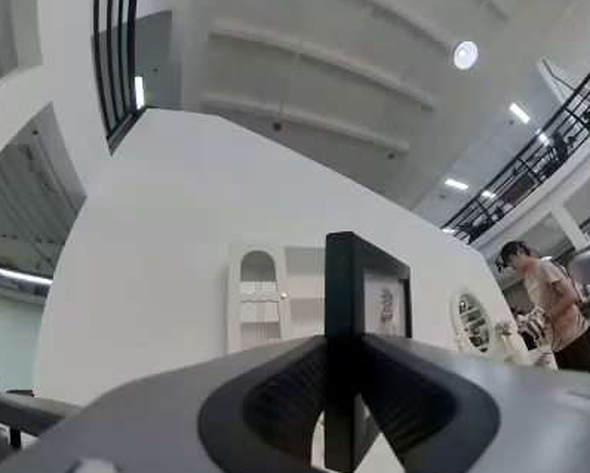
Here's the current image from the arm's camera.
[request] Tell me which of the point at (436, 31) and the point at (320, 187) sits nearer to the lens. Answer in a sentence.
[reply] Comparing how far the point at (436, 31) and the point at (320, 187) are from the camera, the nearer is the point at (320, 187).
[request] Estimate the distance that separates the point at (233, 70) and the point at (267, 39). Report lengths in metres. Answer in a sentence.
[reply] A string stretched from the point at (233, 70) to the point at (267, 39) would measure 0.74 m.
[request] Which one is more in the foreground, the point at (233, 70) or the point at (412, 143)? Answer in a sentence.
[reply] Of the point at (233, 70) and the point at (412, 143), nearest the camera position is the point at (233, 70).
[request] What depth does the camera see the point at (267, 39) at? Report lengths in metres. Answer in a sentence.
[reply] The z-distance from the camera to the point at (267, 39) is 2.86 m.
[request] For this image, determine the depth of the point at (331, 73). Report lengths in metres. Tell me briefly.
[reply] The depth at the point at (331, 73) is 3.30 m.
[request] Tell me how far into the scene the point at (352, 200) sits, measured from the camera. Report lengths in metres. Answer in a sentence.
[reply] Seen from the camera, the point at (352, 200) lies at a depth of 2.12 m.
